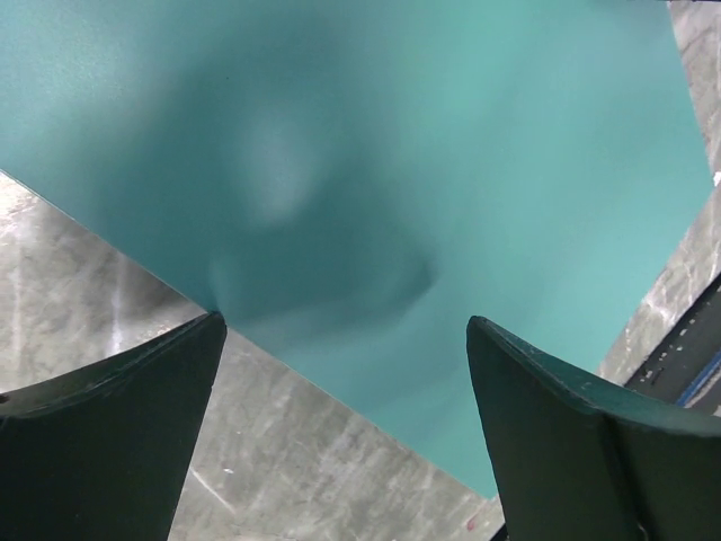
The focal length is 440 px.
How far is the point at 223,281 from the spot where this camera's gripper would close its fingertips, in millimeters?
46

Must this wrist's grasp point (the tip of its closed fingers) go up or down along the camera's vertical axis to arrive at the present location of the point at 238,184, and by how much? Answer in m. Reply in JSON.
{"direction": "up", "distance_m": 0.048}

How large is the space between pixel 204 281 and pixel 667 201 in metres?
0.256

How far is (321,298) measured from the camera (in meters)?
0.178

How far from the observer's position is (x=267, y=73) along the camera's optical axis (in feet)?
0.471

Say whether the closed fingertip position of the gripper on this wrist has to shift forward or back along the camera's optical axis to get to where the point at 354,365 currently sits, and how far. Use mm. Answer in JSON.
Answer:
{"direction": "forward", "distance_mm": 46}

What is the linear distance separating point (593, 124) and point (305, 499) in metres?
0.230

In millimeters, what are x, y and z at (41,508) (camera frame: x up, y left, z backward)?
(-37, 50, -69)

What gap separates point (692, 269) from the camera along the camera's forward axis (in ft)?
0.954

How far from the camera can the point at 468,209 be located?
0.193 metres

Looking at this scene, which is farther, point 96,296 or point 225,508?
point 225,508

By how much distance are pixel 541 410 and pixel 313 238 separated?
4.11 inches

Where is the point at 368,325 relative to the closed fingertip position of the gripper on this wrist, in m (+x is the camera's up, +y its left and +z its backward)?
(-0.005, -0.010, -0.042)

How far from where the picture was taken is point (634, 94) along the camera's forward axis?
0.706 feet

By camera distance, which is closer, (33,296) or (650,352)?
(33,296)

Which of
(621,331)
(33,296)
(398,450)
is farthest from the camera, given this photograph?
(621,331)

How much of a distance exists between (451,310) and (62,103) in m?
0.165

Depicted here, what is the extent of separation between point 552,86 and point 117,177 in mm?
178

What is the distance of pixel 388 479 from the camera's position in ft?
0.776

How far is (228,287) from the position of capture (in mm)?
160

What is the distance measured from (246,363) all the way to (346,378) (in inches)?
1.76

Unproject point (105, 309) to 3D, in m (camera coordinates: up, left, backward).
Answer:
(-0.012, 0.087, -0.151)

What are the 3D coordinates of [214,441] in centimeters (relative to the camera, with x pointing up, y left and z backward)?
(-7.1, 6.1, -18.5)

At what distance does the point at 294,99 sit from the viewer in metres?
0.149

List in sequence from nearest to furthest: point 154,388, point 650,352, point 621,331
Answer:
point 154,388
point 621,331
point 650,352

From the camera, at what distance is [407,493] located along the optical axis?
0.247m

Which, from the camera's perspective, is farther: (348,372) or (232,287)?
(348,372)
